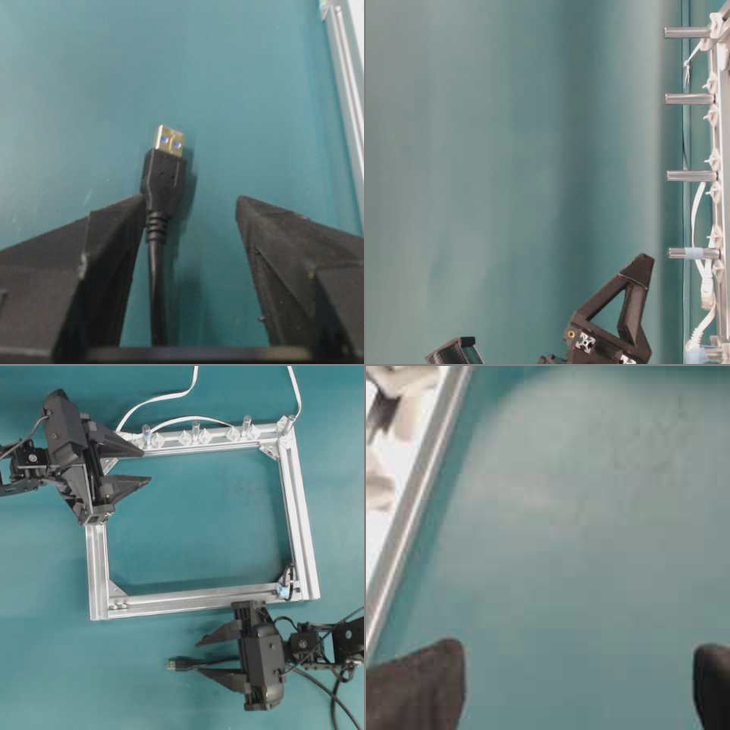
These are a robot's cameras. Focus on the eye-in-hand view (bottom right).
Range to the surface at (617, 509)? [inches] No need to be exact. 13 in.
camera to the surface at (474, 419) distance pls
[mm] 357 mm.
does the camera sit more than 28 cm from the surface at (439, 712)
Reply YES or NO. NO.
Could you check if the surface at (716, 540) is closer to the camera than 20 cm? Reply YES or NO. NO.
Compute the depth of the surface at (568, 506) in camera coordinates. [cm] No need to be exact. 34 cm.
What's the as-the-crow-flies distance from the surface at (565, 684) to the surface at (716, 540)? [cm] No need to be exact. 7 cm.
